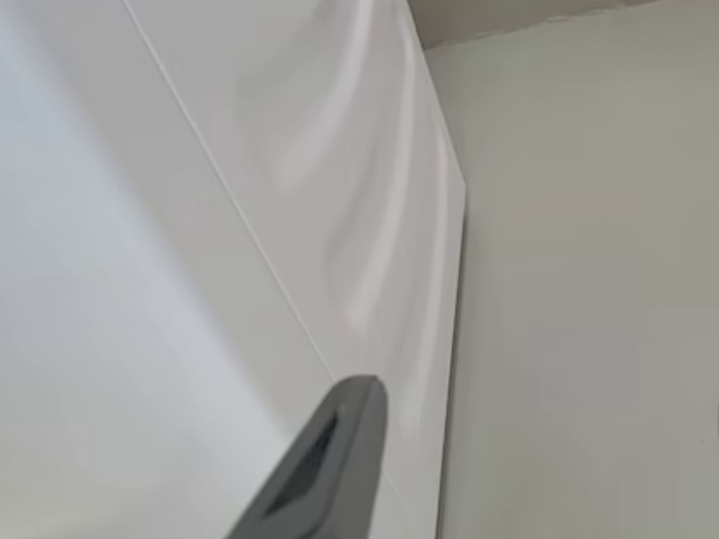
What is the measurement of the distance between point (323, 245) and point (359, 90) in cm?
12.7

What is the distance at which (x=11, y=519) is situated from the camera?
1.417 feet

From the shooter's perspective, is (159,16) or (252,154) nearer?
(159,16)

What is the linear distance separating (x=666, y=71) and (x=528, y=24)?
213mm

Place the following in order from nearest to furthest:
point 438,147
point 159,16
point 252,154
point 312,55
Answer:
point 159,16
point 252,154
point 312,55
point 438,147

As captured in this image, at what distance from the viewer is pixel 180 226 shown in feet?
1.001

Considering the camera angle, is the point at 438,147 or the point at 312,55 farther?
the point at 438,147

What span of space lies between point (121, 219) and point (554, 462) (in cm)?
34.9

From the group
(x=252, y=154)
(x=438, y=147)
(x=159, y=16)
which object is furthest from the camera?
(x=438, y=147)

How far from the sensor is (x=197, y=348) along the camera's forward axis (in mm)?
325

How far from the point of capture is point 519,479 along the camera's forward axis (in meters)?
0.538

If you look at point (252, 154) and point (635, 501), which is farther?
point (635, 501)

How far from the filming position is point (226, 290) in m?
0.328

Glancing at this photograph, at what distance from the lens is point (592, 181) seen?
2.395ft

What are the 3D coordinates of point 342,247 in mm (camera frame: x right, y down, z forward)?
(-8, -11, 443)

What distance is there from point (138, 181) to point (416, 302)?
0.291 m

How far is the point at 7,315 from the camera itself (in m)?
0.329

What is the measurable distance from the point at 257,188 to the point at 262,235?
19mm

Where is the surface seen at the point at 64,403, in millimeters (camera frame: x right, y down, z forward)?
(-113, 53, 361)

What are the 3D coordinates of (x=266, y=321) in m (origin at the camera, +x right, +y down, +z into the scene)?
(-0.036, 0.021, 0.354)

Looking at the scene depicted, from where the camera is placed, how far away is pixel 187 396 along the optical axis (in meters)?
0.346

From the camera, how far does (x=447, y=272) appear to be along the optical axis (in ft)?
2.138

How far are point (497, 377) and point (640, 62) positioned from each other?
1.379 ft
